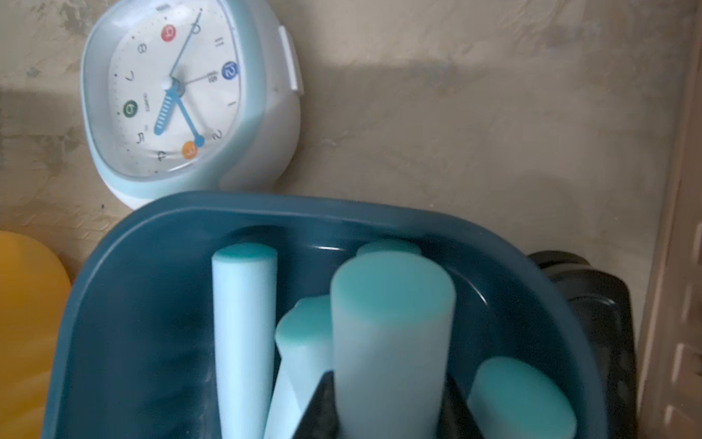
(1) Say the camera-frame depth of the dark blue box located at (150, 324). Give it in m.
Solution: 0.151 m
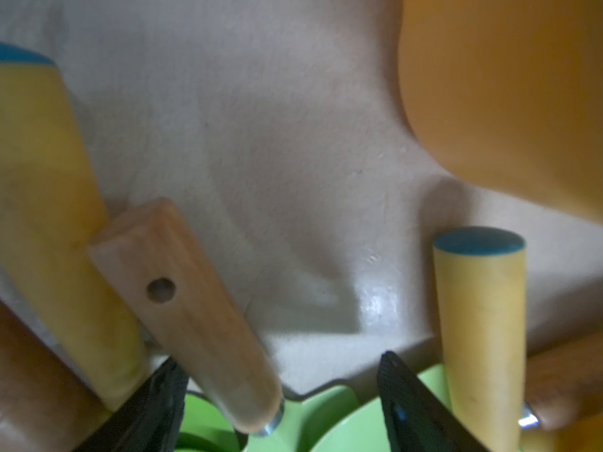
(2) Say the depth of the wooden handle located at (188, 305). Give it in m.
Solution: 0.066 m
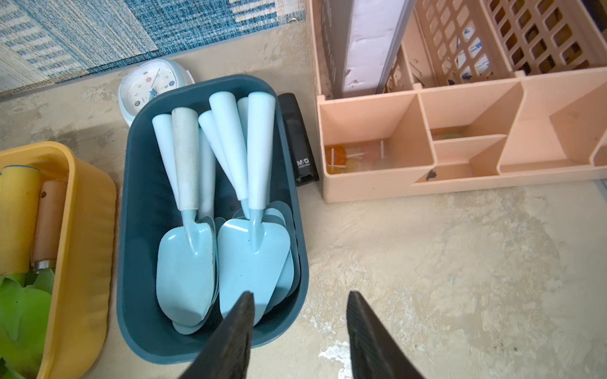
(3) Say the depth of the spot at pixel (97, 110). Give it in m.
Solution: 0.329 m
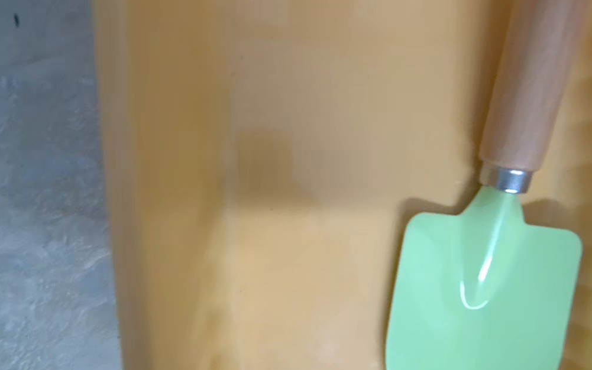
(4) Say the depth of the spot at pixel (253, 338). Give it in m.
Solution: 0.139 m
